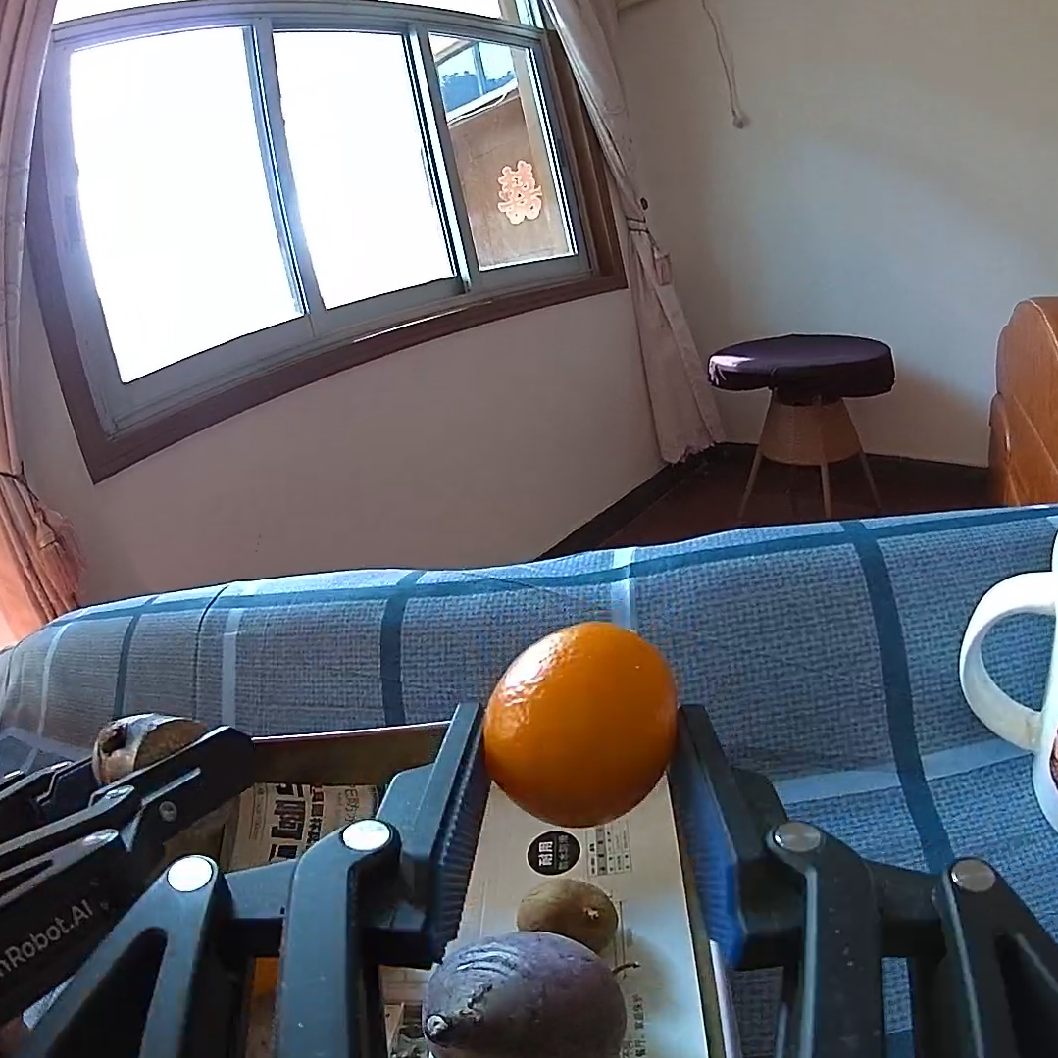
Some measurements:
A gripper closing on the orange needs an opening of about 36 mm.
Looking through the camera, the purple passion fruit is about 107 mm away.
